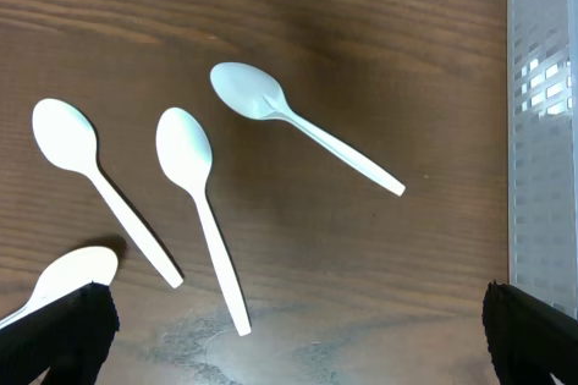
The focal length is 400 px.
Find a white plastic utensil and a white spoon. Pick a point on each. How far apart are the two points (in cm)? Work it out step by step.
White plastic utensil: pixel (65, 135), depth ≈ 28.4 cm
White spoon: pixel (185, 153), depth ≈ 28.5 cm
Offset in the image plane ≈ 8.7 cm
Depth offset = 28.5 - 28.4 = 0.1 cm
Distance = √(offset in the image plane² + depth offset²) = √(8.7² + 0.1²) = 8.7 cm
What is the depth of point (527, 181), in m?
0.276
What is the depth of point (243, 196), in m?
0.286
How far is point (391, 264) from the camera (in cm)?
28.4
